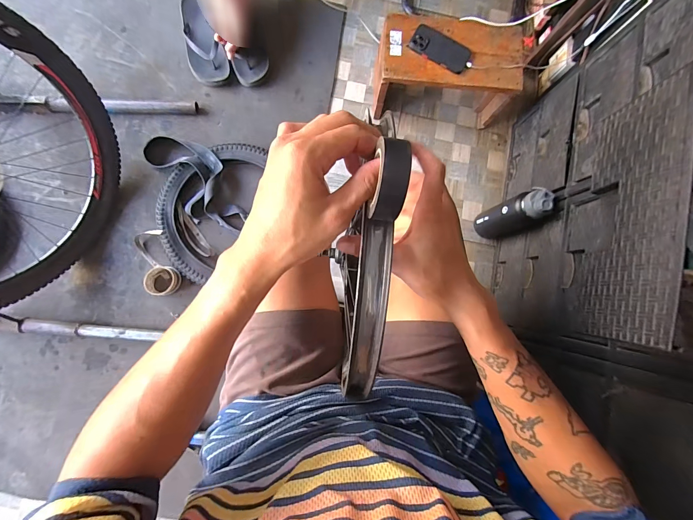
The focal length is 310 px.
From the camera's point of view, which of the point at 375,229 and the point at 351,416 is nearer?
the point at 375,229

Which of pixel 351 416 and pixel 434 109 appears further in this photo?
pixel 434 109

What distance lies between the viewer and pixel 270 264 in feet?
0.768

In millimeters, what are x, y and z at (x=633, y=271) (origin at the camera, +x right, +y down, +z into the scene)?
(319, 13, 343)

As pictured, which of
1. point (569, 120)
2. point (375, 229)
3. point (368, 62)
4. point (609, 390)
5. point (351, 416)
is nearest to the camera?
point (375, 229)

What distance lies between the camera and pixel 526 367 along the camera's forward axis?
30.2cm

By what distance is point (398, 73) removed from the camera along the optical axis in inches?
33.34

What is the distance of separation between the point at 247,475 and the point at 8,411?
3.453ft

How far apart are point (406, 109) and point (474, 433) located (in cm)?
100.9

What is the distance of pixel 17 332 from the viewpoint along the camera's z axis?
903 millimetres

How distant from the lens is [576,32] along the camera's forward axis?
935 millimetres

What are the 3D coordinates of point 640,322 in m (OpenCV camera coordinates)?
(0.309, 0.066, 0.325)

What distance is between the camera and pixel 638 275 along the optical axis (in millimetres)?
337

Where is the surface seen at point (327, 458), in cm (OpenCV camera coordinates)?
(-2.1, 21.4, 33.2)

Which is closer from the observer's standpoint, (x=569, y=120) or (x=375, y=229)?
(x=375, y=229)

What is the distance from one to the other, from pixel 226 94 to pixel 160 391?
1.036 metres

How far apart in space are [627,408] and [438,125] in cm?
92.1

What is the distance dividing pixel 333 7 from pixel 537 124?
2.491 feet

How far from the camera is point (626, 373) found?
0.547m

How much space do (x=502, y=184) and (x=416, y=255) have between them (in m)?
0.948

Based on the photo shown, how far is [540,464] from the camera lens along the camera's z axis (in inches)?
12.01

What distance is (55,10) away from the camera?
99.2cm

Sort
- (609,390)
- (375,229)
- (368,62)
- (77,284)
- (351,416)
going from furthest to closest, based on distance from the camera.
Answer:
(368,62), (77,284), (609,390), (351,416), (375,229)
